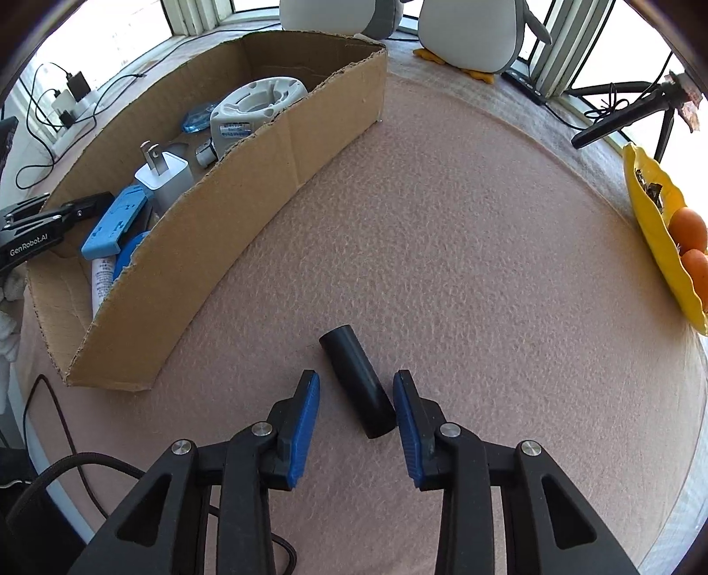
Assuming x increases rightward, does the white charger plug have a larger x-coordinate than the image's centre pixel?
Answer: no
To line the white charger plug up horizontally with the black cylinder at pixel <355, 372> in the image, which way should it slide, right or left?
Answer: right
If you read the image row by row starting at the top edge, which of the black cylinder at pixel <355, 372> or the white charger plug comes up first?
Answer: the white charger plug
